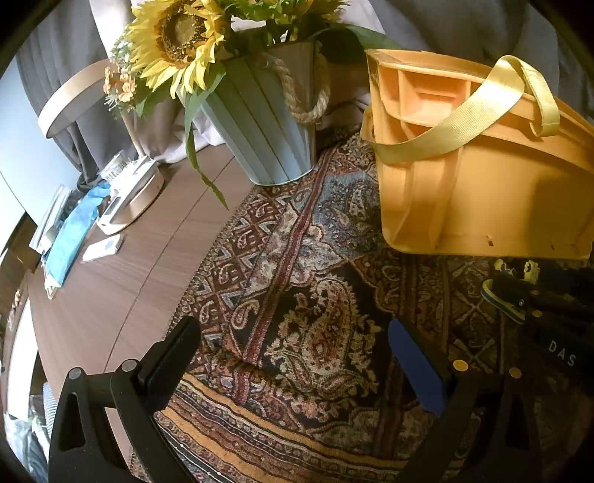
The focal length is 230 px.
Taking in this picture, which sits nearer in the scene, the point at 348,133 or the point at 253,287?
the point at 253,287

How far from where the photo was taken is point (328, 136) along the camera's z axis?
1.057ft

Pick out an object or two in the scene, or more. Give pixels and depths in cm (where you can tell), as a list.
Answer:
- wooden table (111, 290): 24.3 cm
- blue cloth (70, 233)
- pale fabric strap (479, 111)
- round mirror (74, 97)
- grey bucket (267, 130): 20.5 cm
- patterned cloth (297, 297): 17.3 cm

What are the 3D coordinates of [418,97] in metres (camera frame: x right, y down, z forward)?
(0.058, -0.072, 0.077)

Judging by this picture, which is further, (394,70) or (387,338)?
(387,338)

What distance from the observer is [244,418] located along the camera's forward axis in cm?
12.4

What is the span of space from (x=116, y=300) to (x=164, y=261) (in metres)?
0.093

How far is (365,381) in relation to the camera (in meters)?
0.124

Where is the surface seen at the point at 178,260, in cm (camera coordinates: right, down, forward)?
(-13.4, 0.9, 23.9)

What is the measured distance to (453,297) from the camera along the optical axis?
140mm

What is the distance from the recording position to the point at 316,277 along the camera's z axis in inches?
7.12

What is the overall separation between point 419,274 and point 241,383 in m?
0.156

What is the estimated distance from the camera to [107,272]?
0.270 meters

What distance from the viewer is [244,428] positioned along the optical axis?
0.119m

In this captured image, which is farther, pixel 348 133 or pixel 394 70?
pixel 348 133

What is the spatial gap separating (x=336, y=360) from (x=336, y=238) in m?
0.104

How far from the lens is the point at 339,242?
7.69 inches

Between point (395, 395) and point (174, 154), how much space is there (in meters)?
0.574
